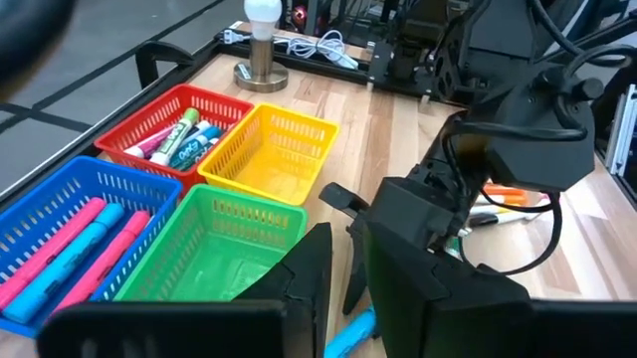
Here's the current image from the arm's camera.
The in-plane displacement between the gripper axis and the pink highlighter located at (83, 289) amounts to two hundred four millimetres left and one hundred sixteen millimetres down.
In the gripper's frame, the pink marker located at (30, 269) sits relative to its pointing line, up or down, at one hundred five millimetres down.
Measured against the claw, the green marker located at (173, 142) lies left.
The separation between the fingertips and the blue plastic tray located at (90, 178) measures three hundred twenty millimetres.
